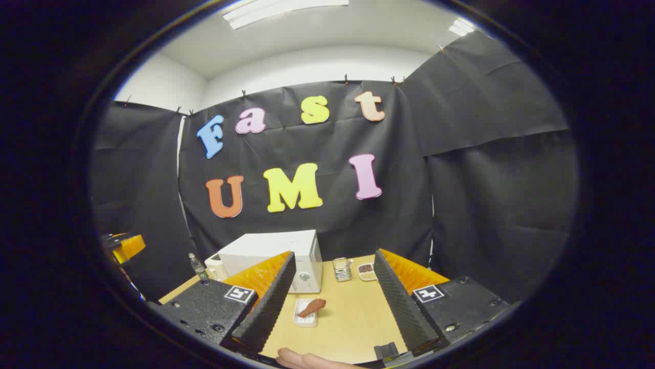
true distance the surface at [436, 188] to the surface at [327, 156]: 0.762 meters
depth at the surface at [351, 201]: 1.009 meters
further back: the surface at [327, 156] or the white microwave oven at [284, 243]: the surface at [327, 156]
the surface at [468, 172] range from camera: 0.614 meters
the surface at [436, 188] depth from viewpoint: 0.909 meters
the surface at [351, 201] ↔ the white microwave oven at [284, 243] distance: 0.509 meters
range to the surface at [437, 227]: 0.923 meters
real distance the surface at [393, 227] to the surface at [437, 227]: 0.325 meters
